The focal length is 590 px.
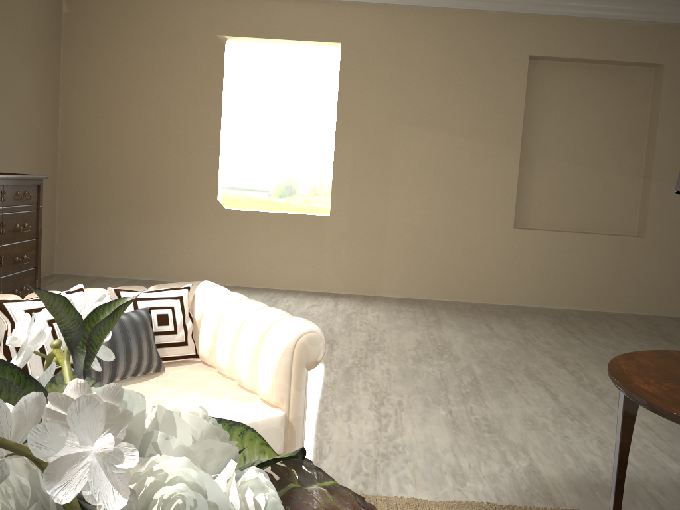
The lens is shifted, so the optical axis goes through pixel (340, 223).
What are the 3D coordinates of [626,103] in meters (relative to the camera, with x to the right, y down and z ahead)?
(2.27, -0.95, 4.66)

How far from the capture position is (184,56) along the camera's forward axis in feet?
14.9

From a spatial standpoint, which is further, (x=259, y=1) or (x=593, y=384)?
(x=259, y=1)

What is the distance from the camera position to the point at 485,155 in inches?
180

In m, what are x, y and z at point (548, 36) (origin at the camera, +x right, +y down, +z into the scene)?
(1.59, -1.42, 4.49)

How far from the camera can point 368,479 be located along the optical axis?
181 cm

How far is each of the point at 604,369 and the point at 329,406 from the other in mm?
1628

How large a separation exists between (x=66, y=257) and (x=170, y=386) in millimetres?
3633

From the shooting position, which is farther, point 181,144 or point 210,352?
point 181,144

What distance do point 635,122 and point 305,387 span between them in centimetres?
419

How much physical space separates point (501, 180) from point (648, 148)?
1212mm

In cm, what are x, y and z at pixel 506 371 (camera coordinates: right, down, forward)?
(84, 75, 297)

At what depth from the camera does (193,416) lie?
518mm

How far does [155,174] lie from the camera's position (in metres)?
4.62

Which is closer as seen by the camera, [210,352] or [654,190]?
[210,352]

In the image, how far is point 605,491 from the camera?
6.02 feet

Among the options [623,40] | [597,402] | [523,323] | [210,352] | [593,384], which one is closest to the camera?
[210,352]

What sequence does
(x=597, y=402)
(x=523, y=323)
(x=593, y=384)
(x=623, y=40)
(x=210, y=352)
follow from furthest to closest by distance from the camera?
(x=623, y=40), (x=523, y=323), (x=593, y=384), (x=597, y=402), (x=210, y=352)

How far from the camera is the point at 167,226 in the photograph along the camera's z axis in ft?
15.3

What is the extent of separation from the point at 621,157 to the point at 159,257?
3.76 m

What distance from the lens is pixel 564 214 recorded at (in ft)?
15.5

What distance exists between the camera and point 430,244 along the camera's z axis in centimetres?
463

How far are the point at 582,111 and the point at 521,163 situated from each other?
24.6 inches
